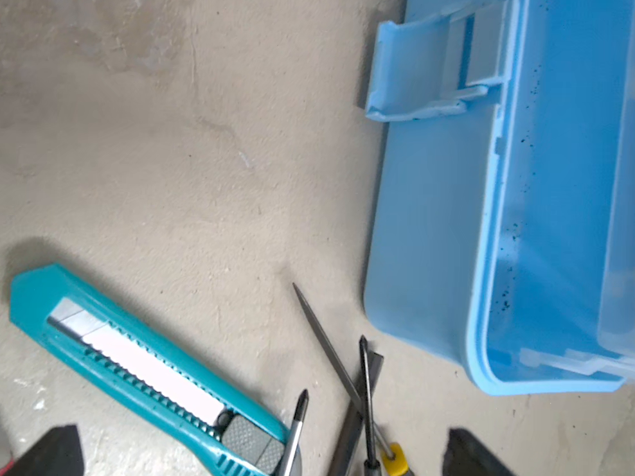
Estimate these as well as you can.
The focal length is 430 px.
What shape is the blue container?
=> Rectangular with rounded corners
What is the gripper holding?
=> Nothing
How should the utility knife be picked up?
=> Grip it by the sides of its plastic body, keeping clear of the blade end.
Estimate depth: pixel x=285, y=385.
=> 21.9 centimeters
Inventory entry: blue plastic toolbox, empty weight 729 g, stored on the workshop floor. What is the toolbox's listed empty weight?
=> The toolbox's empty weight is listed as 729 g.
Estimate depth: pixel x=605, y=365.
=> 22.1 centimeters
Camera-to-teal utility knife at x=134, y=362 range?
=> 16.3 centimeters
